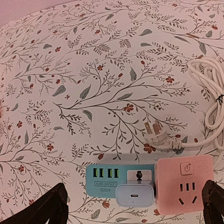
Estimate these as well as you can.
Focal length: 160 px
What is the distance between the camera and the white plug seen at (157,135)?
219 mm.
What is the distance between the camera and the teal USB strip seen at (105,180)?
206 mm.
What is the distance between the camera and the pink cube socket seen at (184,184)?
139 mm.
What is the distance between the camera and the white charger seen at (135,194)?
158 mm.
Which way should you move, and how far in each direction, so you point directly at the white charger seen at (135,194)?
Right: 2 mm, down: 63 mm.
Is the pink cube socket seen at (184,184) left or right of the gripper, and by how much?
Right: 50 mm.
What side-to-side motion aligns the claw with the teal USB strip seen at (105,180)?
Left: 39 mm.
